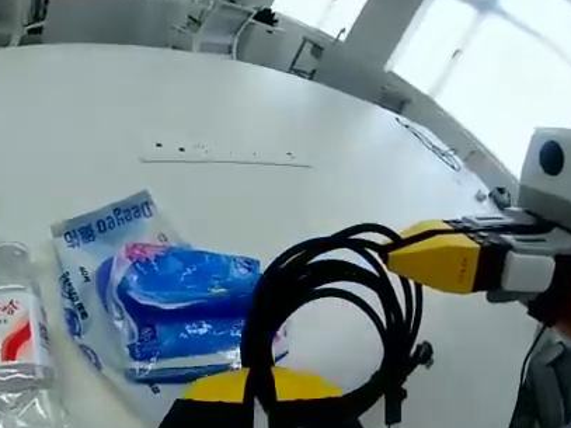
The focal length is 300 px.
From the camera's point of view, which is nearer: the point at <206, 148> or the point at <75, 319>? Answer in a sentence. Depth-wise, of the point at <206, 148> and the point at <75, 319>, the nearer is the point at <75, 319>.
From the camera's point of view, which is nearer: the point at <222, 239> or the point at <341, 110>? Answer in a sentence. Depth-wise, of the point at <222, 239> and the point at <341, 110>, the nearer is the point at <222, 239>.
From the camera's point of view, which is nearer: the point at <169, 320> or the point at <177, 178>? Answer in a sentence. Depth-wise, of the point at <169, 320> and the point at <177, 178>, the nearer is the point at <169, 320>.
